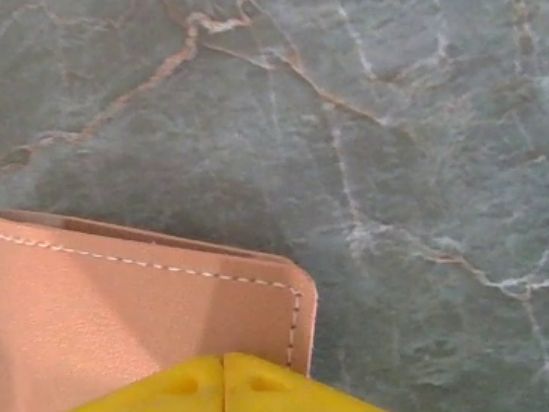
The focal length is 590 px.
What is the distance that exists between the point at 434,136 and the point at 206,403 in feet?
0.183

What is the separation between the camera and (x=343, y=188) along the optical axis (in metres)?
0.105

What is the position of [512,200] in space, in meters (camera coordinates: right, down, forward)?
(0.037, -0.001, 0.094)

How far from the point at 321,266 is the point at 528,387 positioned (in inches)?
1.46

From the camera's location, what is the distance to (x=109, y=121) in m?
0.127

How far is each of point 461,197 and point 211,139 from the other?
0.160 ft

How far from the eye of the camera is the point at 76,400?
0.343 ft

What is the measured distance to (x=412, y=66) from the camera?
0.099 meters

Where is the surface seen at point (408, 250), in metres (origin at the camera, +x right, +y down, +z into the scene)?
(0.022, 0.007, 0.101)

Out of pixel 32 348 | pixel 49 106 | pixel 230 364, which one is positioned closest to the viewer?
pixel 230 364

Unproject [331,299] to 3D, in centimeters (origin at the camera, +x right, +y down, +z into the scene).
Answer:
(1.0, 1.6, 10.7)

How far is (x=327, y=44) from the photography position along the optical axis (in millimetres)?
105

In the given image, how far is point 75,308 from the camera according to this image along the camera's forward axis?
0.342ft

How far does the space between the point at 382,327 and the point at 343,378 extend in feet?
0.039

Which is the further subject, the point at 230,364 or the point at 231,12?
the point at 231,12

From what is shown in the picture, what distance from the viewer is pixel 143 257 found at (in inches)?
3.96

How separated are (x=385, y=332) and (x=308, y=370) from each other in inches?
0.64

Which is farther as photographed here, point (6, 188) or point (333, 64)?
point (6, 188)

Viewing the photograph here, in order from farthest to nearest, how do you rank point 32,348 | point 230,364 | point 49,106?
point 49,106, point 32,348, point 230,364

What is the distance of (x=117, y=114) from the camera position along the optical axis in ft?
0.414

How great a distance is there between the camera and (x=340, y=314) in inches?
4.17

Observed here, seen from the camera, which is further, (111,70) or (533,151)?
(111,70)

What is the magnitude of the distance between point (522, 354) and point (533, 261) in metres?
0.014
